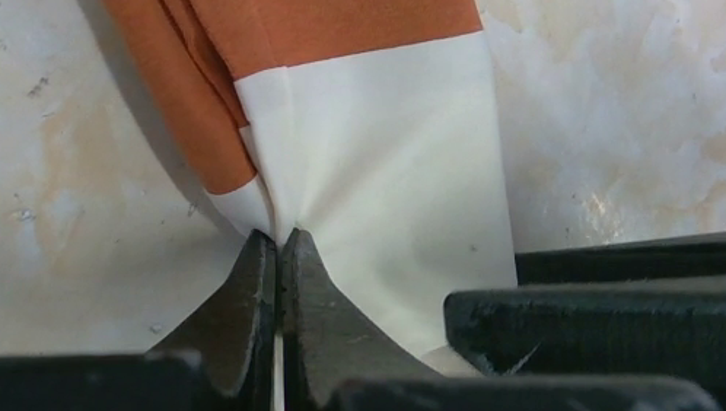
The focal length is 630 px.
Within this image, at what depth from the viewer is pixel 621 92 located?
206mm

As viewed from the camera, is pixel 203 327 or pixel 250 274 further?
pixel 250 274

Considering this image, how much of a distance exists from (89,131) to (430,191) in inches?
3.37

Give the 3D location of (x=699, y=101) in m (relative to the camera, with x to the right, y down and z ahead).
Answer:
(0.112, -0.036, 0.226)

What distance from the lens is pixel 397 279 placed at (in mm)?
168

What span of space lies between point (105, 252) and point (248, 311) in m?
0.055

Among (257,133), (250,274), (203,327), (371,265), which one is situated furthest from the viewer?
(371,265)

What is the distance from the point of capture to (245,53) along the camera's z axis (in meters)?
0.132

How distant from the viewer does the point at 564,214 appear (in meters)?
0.204

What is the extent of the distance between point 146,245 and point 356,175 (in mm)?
53

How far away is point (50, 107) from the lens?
0.400 ft

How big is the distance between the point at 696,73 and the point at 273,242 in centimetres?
16.2

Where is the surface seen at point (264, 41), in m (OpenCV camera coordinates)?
(-0.022, -0.036, 0.134)

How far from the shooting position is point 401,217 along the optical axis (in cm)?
16.4

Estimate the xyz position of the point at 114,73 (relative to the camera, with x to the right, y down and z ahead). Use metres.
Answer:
(-0.053, -0.028, 0.127)

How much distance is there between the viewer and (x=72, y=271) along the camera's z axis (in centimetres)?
13.1

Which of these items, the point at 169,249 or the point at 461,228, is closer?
the point at 169,249

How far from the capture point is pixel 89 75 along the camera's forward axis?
12.4cm

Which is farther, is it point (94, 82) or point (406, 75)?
point (406, 75)

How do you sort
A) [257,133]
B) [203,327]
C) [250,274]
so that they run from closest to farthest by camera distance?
1. [203,327]
2. [250,274]
3. [257,133]

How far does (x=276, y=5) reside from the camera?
0.445 ft

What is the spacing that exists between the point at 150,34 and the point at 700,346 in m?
0.121

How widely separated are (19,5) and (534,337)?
0.123 m
